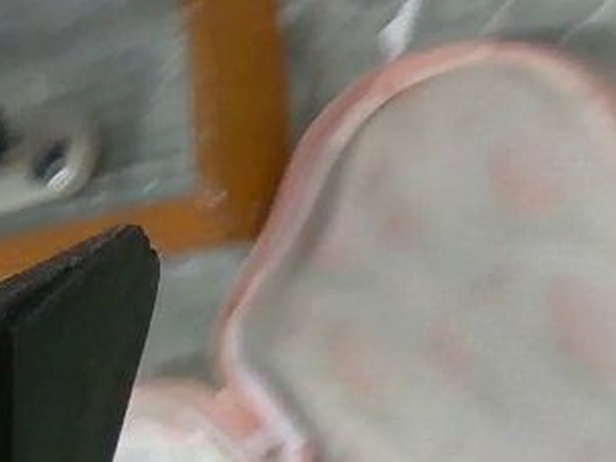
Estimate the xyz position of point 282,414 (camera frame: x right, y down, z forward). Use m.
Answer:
(-0.008, 0.065, 0.330)

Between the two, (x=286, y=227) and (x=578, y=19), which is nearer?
(x=578, y=19)

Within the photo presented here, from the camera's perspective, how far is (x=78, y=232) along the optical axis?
38.6 cm

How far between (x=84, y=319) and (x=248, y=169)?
0.20 metres

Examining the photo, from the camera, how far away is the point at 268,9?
1.111 feet

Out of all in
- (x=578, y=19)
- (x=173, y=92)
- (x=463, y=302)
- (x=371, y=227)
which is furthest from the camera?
(x=173, y=92)

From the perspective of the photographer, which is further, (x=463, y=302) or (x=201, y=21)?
(x=201, y=21)

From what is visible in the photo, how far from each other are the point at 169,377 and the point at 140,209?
0.07 metres

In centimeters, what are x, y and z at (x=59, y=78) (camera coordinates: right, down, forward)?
(-11.4, -7.2, 42.5)

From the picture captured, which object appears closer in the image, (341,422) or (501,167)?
(501,167)

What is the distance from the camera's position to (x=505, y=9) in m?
0.28

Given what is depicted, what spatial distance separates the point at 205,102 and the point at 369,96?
0.190ft

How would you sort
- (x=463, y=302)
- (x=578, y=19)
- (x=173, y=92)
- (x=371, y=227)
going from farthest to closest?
(x=173, y=92) → (x=371, y=227) → (x=463, y=302) → (x=578, y=19)

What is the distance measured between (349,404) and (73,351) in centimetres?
20.7

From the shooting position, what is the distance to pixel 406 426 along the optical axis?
1.001 feet

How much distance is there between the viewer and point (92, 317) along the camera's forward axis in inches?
5.11

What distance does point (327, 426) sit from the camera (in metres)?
0.33

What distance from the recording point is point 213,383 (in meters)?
0.36

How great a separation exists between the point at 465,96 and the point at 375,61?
4.6cm

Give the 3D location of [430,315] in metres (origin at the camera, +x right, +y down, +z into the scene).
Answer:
(0.042, 0.028, 0.299)

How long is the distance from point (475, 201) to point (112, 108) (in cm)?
18.9

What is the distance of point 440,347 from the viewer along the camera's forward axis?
29.7 cm

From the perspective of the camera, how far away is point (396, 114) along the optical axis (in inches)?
11.98
